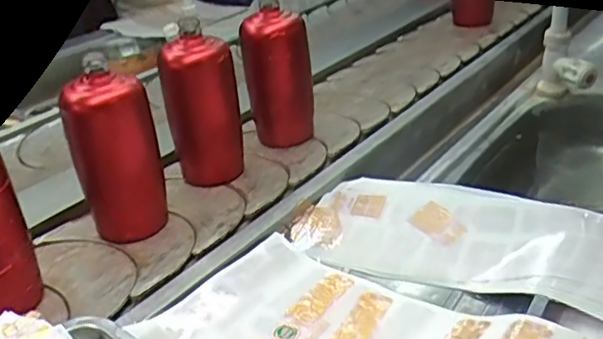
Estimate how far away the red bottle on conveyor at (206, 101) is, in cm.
73.0
